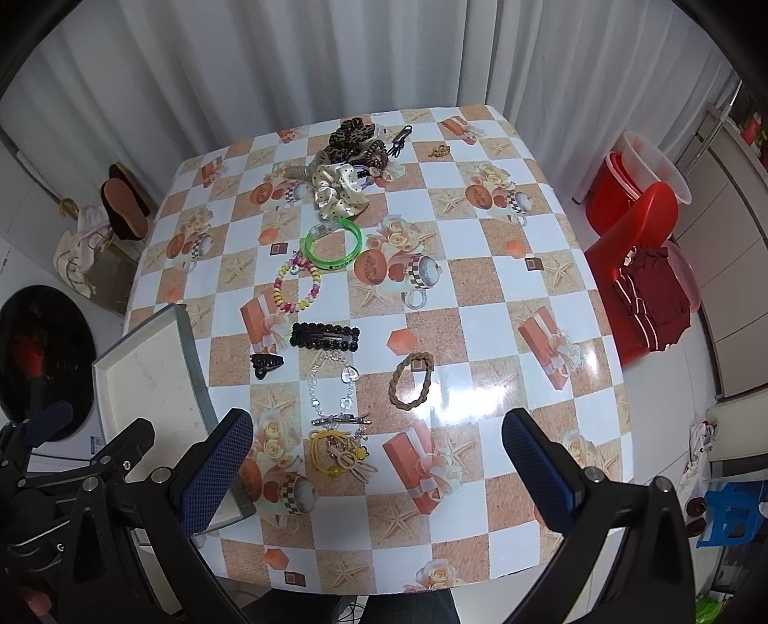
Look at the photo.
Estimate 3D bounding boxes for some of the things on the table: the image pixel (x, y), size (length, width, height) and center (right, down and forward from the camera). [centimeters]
1. cream satin scrunchie: [338, 192]; [9.7, 6.1, 6.2]; [-7.1, -16.8, 38.6] cm

